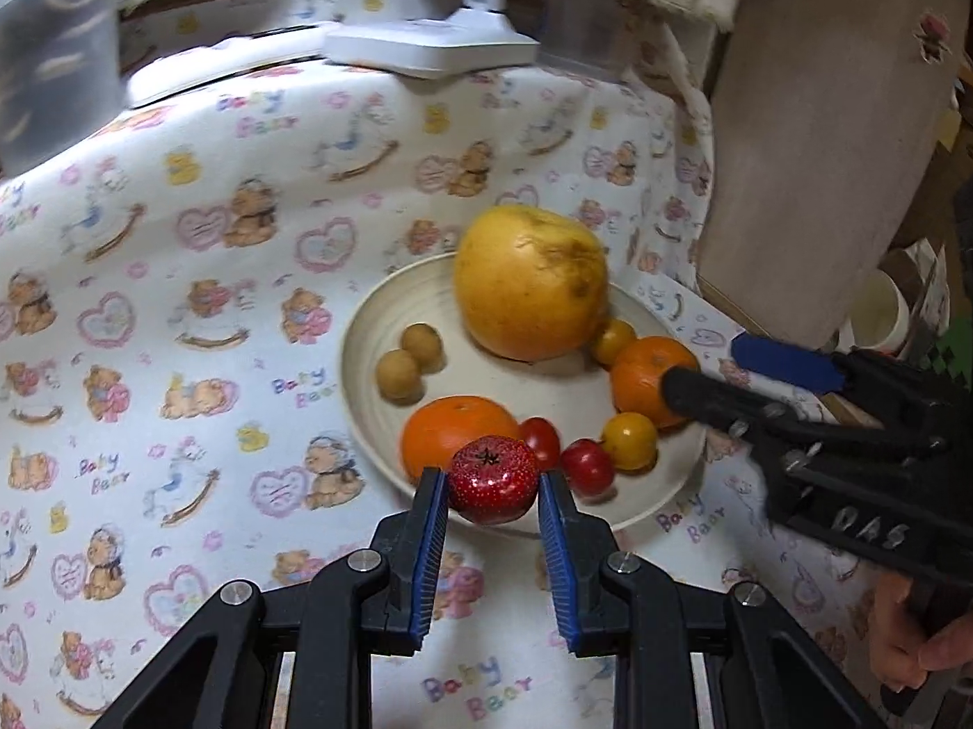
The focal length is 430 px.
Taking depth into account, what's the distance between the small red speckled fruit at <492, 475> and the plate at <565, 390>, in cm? 13 cm
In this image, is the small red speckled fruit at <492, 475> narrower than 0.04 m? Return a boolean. True
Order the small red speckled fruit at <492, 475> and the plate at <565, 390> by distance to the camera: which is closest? The small red speckled fruit
